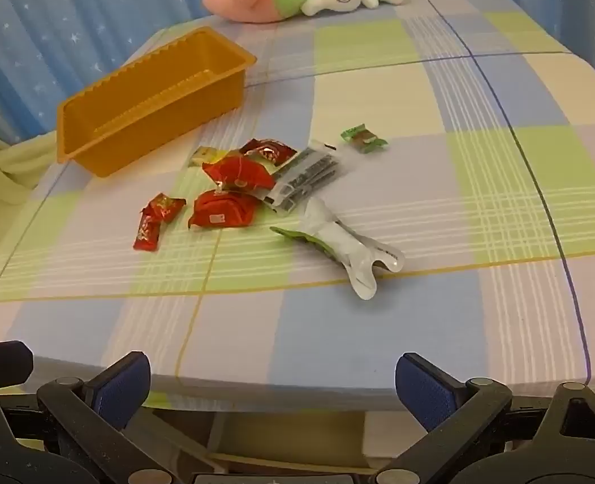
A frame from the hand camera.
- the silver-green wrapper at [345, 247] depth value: 31 centimetres
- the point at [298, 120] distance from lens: 48 centimetres
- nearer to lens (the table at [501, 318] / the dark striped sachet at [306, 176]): The table
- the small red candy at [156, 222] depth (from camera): 40 centimetres
